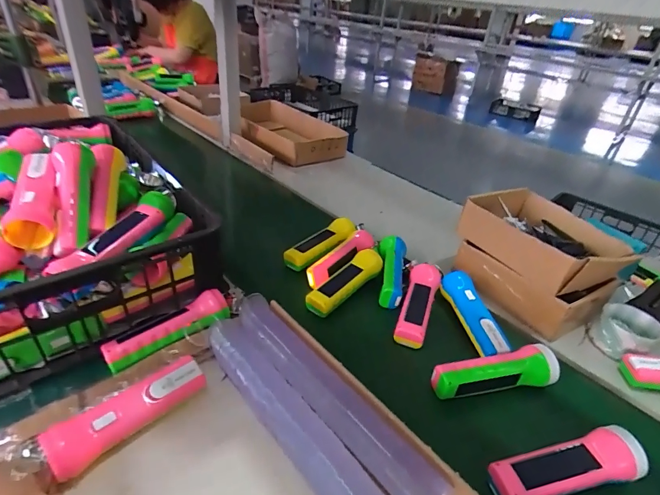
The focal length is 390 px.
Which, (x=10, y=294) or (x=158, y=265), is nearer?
(x=10, y=294)

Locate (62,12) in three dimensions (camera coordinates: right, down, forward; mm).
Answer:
(-535, -470, 772)

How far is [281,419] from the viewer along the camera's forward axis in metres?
0.42

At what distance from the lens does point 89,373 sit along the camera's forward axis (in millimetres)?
489

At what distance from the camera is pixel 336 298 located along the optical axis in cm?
59.2

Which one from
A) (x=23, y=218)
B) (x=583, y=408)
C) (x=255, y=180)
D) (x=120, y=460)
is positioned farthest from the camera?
(x=255, y=180)

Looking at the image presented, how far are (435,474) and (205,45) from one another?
7.534 ft

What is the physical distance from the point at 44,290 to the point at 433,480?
440 mm

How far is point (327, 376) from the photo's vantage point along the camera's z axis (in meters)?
0.44

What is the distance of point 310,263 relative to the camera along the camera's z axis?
66.8 cm

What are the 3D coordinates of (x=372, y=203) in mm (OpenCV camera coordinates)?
(111, -114, 1002)

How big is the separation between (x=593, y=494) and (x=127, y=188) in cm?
73.6

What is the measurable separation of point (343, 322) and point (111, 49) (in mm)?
2343

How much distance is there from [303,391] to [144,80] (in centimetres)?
190.4

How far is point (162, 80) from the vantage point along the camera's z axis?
178.4 centimetres

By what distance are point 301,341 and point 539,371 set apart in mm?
315

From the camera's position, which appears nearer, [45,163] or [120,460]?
[120,460]

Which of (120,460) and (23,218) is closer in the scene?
(120,460)

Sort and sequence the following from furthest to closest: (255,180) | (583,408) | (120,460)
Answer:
(255,180), (583,408), (120,460)

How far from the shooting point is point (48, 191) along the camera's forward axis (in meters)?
0.51

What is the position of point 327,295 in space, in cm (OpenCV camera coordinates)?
(-0.3, 7.5, 60.9)

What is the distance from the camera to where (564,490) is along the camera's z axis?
0.39 metres

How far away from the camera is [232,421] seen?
0.43m
